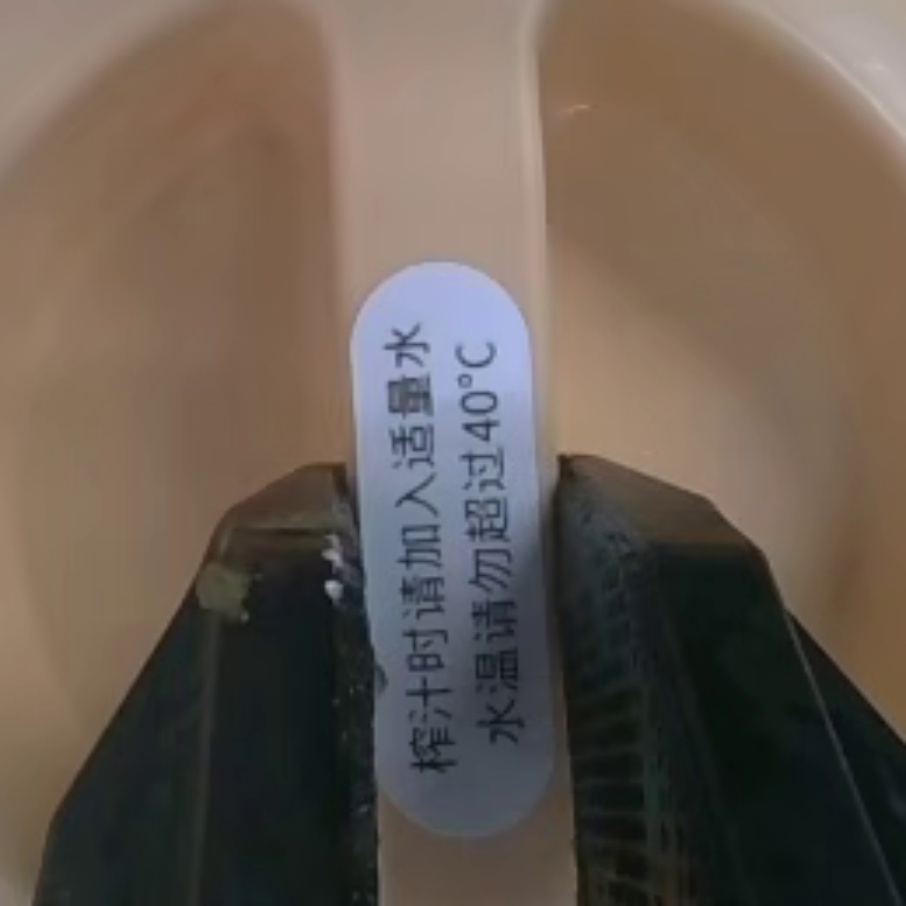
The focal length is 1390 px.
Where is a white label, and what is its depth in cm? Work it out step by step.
Position in the image: (442, 341)
Edges: (438, 263), (468, 832)
Span in pixels = sqrt((468 - 438)^2 + (832 - 263)^2) = 570 px
Real span ≈ 4.1 cm
Distance = focal length * real span / span in pixels = 1390 * 4.1 / 570 = 10.0 cm
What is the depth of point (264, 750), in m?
0.067
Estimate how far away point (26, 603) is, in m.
0.117
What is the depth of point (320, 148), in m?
0.115
